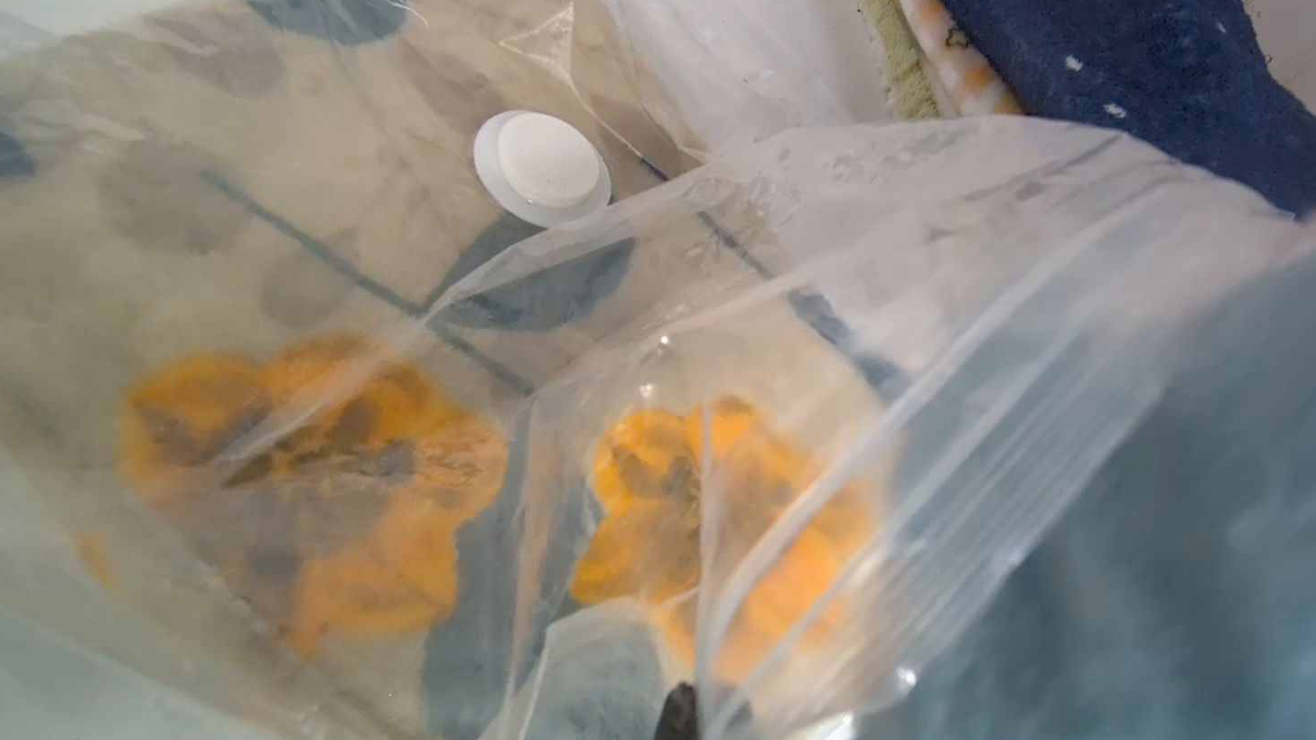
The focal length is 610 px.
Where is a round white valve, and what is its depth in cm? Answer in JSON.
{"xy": [536, 159], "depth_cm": 24.8}
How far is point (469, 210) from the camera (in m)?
0.238
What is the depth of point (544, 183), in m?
0.246
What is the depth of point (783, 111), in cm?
34.5
